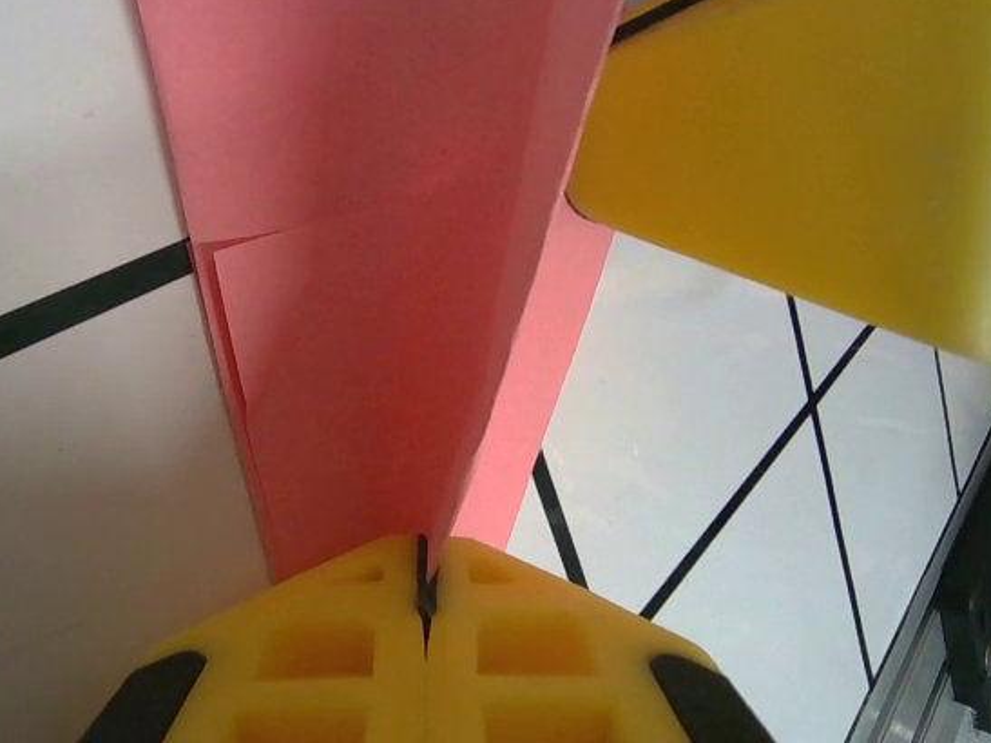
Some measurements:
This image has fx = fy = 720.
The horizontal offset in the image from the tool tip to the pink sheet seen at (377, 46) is 0.7 cm to the left.
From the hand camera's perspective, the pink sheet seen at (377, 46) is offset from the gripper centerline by 6.2 cm up.
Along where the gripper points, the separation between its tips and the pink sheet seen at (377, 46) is 2.9 cm.
